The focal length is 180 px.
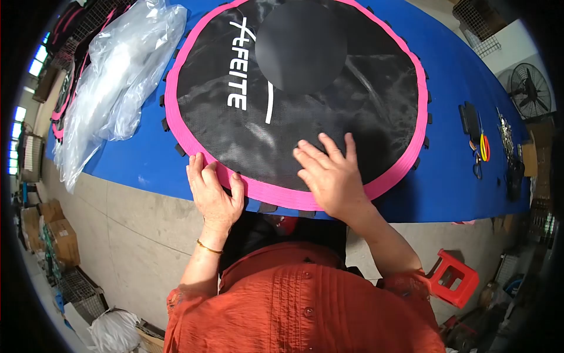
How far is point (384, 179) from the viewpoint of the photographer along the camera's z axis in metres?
0.354

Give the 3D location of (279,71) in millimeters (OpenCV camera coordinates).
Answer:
(-22, -238, 371)

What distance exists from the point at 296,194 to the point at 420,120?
0.392 metres

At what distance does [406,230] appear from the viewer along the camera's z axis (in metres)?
1.157

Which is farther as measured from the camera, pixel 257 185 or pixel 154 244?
pixel 154 244

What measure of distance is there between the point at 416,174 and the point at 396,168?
74mm

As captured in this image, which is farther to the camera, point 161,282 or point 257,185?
point 161,282

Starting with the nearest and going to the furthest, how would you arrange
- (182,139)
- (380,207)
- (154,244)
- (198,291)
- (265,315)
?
(265,315) < (198,291) < (182,139) < (380,207) < (154,244)

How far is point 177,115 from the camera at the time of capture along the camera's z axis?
348 mm

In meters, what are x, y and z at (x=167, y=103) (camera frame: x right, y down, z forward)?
(-0.297, -0.176, 0.346)

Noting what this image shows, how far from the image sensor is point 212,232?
1.065 ft

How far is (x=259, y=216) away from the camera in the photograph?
0.525 m

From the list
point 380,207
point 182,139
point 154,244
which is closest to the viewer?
point 182,139

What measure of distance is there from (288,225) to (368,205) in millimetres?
367

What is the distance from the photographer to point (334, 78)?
37.9cm

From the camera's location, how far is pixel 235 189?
1.094 feet

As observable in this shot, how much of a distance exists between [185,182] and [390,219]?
48.1 centimetres

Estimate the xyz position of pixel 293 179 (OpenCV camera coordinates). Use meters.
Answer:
(0.009, 0.008, 0.361)

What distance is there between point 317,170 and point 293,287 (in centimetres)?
19.7

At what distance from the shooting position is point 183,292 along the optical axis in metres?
0.260

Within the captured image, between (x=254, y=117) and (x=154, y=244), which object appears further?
(x=154, y=244)

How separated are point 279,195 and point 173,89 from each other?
1.208 feet

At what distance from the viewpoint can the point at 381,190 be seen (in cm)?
35.0
